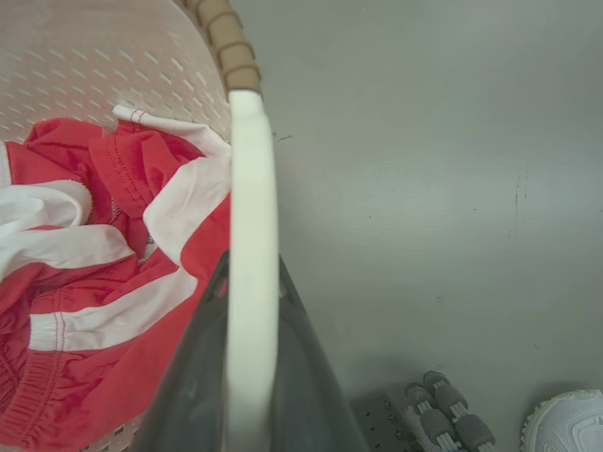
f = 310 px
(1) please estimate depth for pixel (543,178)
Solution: Around 30.3 cm
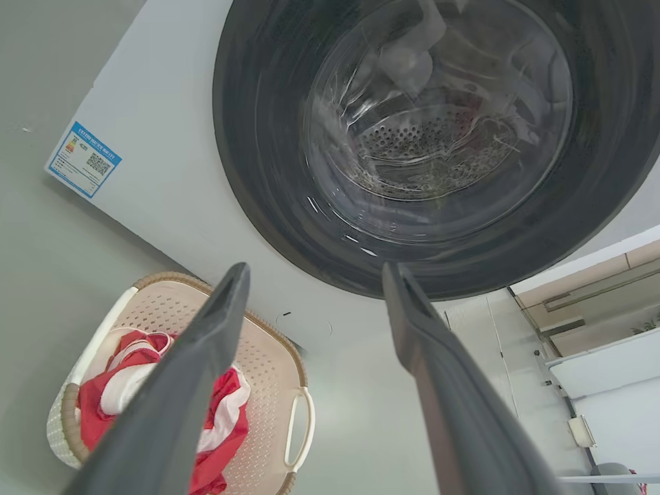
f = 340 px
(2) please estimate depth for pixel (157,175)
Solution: Around 45.2 cm
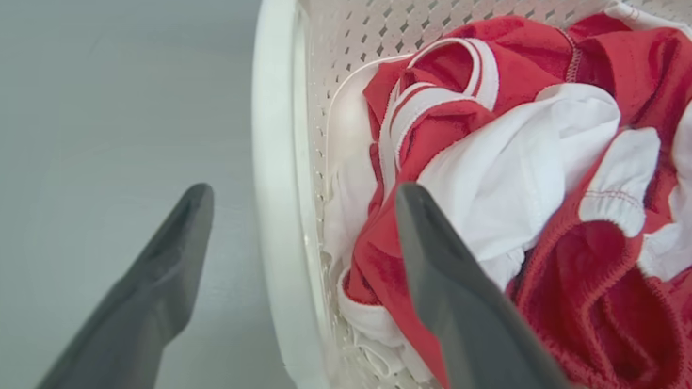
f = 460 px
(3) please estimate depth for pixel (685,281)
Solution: Around 22.9 cm
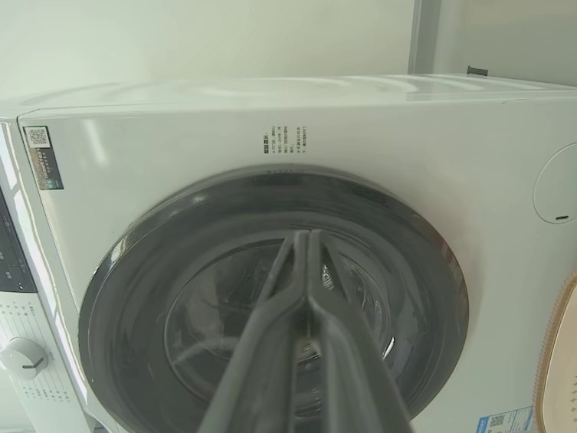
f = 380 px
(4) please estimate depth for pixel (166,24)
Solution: Around 91.3 cm
